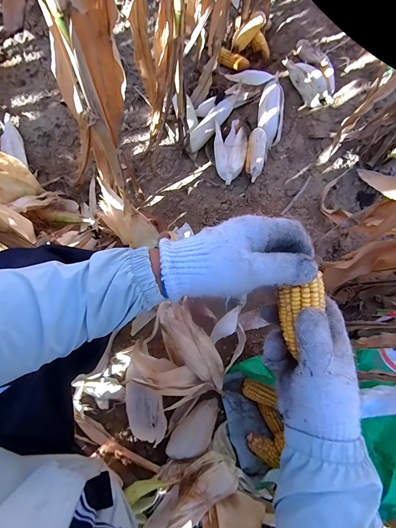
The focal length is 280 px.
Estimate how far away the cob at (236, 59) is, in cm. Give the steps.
Edge pixels: (219, 54), (248, 67)
Real size ≈ 12.3 cm
Size in the image = √((248 - 219)² + (67 - 54)²) = 32 px
Depth = focal length · real size / size in the image = 280 · 12.3 / 32 = 107.6 cm
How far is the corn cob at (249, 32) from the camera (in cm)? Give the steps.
Edge pixels: (264, 14), (233, 48)
Real size ≈ 17.4 cm
Size in the image = √((264 - 233)² + (48 - 14)²) = 46 px
Depth = focal length · real size / size in the image = 280 · 17.4 / 46 = 105.9 cm
